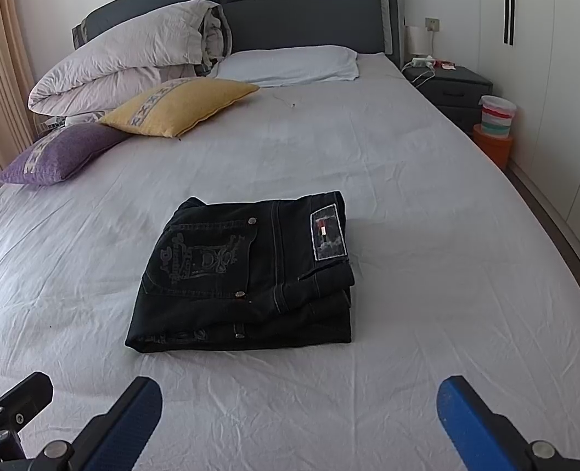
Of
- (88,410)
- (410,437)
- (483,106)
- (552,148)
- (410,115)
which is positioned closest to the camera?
(410,437)

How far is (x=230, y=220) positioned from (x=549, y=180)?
148.0 cm

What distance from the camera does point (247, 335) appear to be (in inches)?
12.77

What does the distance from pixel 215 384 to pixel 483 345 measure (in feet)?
0.924

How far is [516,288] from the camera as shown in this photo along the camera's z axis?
353 millimetres

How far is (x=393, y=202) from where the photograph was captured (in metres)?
0.515

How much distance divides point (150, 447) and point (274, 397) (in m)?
0.132

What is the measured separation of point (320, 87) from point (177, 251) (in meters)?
0.957

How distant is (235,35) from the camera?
5.078 feet

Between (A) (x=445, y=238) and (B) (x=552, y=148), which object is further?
(B) (x=552, y=148)

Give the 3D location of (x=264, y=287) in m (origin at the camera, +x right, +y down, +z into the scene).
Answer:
(-0.028, 0.057, 0.370)

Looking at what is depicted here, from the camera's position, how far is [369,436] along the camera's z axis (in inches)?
9.75

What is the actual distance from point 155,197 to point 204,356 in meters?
0.395

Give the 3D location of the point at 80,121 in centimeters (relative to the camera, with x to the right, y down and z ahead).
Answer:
(-98.4, -57.3, 131.9)

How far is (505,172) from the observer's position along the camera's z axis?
4.966ft

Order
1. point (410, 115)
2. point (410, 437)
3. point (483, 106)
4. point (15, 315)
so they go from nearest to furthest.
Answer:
1. point (410, 437)
2. point (15, 315)
3. point (410, 115)
4. point (483, 106)

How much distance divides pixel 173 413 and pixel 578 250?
4.938 feet

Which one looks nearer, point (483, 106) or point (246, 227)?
point (246, 227)

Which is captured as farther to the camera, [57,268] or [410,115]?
[410,115]

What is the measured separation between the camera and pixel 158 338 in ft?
1.054

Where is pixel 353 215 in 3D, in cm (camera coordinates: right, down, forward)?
(9.3, -3.1, 49.5)

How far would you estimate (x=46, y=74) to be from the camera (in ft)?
3.930

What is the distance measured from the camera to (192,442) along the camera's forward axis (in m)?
0.256
